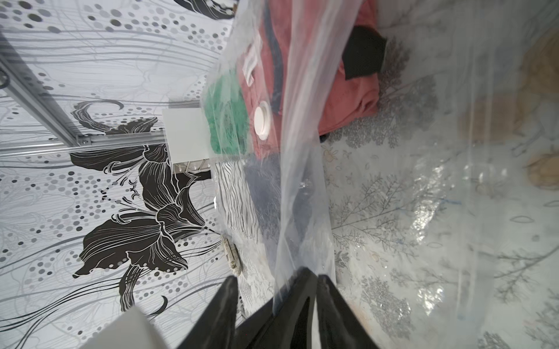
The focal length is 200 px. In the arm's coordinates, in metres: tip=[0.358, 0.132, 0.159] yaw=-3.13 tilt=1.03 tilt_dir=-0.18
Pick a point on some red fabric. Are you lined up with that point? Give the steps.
Red fabric: pixel (352, 99)
Where the gripper would land if it went straight down: (424, 210)
Error right in the image ≈ -0.057 m
Error up in the image ≈ 0.085 m
Image right, in the arm's axes = (cos(yaw), sin(yaw)) = (cos(-3.13), sin(-3.13)) = (-1.000, -0.012)
Image up, in the arm's axes = (-sin(yaw), cos(yaw)) = (0.012, -1.000)
Move = error right × image right + error up × image up = -0.057 × (-1.000, -0.012) + 0.085 × (0.012, -1.000) = (0.058, -0.084) m
Target = tip + move = (0.358, 0.132) + (0.058, -0.084) = (0.416, 0.048) m
Distance to move = √(0.058² + (-0.084)²) = 0.102 m
Lined up (within 0.02 m)? 0.102 ≥ 0.02, so no
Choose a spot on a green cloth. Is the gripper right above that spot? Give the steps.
Green cloth: pixel (226, 113)
Where the gripper would land if it went straight down: (424, 210)
Error right in the image ≈ -0.396 m
Error up in the image ≈ 0.069 m
Image right, in the arm's axes = (cos(yaw), sin(yaw)) = (cos(-3.13), sin(-3.13)) = (-1.000, -0.012)
Image up, in the arm's axes = (-sin(yaw), cos(yaw)) = (0.012, -1.000)
Move = error right × image right + error up × image up = -0.396 × (-1.000, -0.012) + 0.069 × (0.012, -1.000) = (0.397, -0.064) m
Target = tip + move = (0.358, 0.132) + (0.397, -0.064) = (0.755, 0.068) m
Distance to move = √(0.397² + (-0.064)²) = 0.402 m
Lined up (within 0.02 m)? 0.402 ≥ 0.02, so no
